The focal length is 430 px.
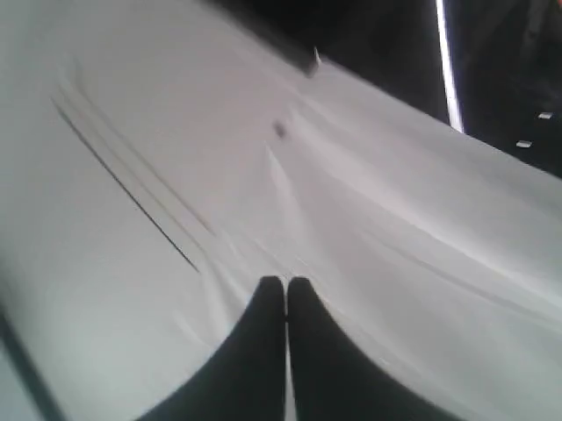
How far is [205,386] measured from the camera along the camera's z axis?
0.067 meters

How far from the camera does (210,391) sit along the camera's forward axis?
0.065 m

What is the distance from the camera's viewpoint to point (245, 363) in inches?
2.91

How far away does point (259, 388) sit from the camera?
67mm

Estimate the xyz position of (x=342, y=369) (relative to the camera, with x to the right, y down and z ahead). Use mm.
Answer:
(11, 30, 73)

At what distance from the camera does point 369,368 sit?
0.242ft

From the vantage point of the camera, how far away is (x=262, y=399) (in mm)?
64

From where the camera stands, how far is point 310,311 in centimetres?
9.6

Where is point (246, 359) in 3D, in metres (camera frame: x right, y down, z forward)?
(-0.006, 0.029, 0.076)

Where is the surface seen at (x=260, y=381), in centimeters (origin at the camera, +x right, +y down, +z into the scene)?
(-0.3, 3.0, 6.9)

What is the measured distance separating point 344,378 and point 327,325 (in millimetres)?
20

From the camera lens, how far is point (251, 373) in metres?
0.071

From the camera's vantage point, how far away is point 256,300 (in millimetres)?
98
